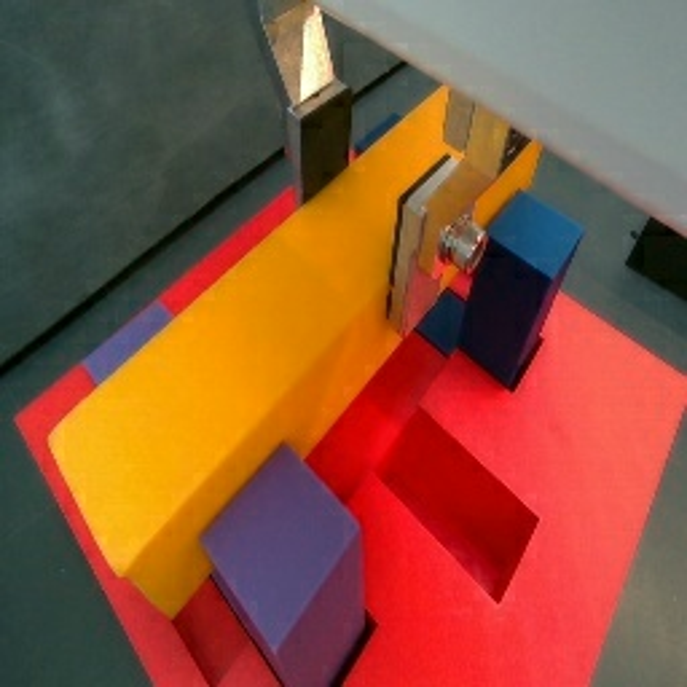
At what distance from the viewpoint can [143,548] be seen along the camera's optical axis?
0.299ft

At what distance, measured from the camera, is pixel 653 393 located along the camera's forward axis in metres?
0.197

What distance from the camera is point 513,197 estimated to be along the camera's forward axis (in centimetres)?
17.9

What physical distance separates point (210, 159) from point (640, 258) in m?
0.335

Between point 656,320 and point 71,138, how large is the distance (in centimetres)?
41.9

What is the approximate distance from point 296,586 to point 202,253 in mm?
265

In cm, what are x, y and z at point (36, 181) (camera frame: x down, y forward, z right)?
(-8.4, 28.0, -20.2)

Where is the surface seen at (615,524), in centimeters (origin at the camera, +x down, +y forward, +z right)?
(5.4, 16.9, 11.4)

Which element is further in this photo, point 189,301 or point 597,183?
point 597,183

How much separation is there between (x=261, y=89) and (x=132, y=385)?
0.314 meters

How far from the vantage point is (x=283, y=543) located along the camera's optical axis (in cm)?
10.3

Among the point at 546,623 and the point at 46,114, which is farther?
the point at 46,114

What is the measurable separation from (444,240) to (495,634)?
0.111 meters

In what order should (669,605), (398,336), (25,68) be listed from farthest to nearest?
(25,68), (669,605), (398,336)

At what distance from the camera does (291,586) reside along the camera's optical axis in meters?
0.098

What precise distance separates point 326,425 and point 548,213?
115 millimetres

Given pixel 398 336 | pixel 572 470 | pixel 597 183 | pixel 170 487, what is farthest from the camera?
pixel 597 183

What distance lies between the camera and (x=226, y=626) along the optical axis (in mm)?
162

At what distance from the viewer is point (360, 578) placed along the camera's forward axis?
0.412 feet

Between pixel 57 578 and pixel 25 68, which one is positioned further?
pixel 25 68

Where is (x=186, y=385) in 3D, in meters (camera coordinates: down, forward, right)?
(0.008, 0.109, -0.039)

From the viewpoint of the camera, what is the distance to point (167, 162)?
0.326m

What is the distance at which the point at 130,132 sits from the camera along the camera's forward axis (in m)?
0.311
